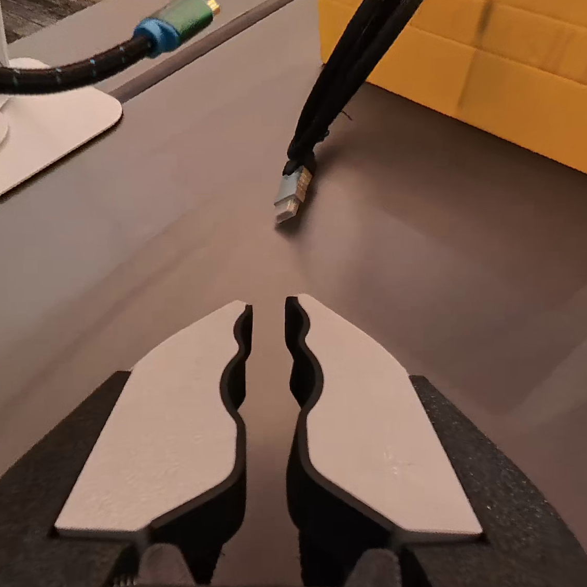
* **the spot at pixel <196, 576> z distance from camera:** 15.1 cm.
* **the spot at pixel <580, 374> depth value:** 20.5 cm.
* **the spot at pixel <211, 289> observed depth:** 23.9 cm.
* **excess range of the spot at pixel <507, 10> relative to the spot at pixel <212, 582>:** 11.1 cm.
